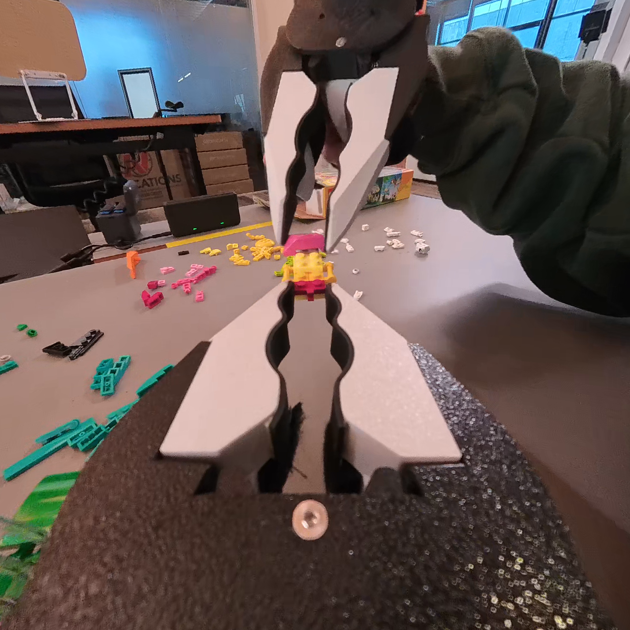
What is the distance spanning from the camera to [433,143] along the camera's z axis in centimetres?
23.8

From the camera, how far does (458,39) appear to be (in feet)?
16.386

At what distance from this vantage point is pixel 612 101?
0.204 m

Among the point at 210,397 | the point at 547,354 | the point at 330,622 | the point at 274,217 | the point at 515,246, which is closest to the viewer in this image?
the point at 330,622

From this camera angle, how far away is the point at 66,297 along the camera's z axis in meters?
0.348

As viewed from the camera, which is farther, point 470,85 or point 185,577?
point 470,85

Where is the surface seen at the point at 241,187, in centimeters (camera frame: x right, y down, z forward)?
(-100.5, -172.6, 395.3)

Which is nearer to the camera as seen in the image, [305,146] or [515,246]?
[305,146]

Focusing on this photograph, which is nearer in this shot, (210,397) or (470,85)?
(210,397)

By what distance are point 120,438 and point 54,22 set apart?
5.839 feet

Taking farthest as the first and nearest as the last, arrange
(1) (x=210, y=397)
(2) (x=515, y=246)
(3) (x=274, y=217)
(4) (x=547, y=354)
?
(2) (x=515, y=246) > (4) (x=547, y=354) > (3) (x=274, y=217) > (1) (x=210, y=397)

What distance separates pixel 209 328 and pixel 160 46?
4026mm

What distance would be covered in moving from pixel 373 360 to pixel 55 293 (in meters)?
0.433

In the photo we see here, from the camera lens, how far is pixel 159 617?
0.039 m

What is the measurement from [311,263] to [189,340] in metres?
0.169

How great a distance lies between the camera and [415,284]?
13.95 inches

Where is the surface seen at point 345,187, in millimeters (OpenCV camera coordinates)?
(16, -68, 158)

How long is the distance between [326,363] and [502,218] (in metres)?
0.189

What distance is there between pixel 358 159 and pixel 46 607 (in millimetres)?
183

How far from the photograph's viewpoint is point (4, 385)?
0.228m

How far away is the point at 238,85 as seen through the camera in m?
3.426

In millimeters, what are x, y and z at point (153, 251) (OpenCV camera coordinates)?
(-259, -103, 465)

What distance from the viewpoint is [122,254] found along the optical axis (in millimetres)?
459
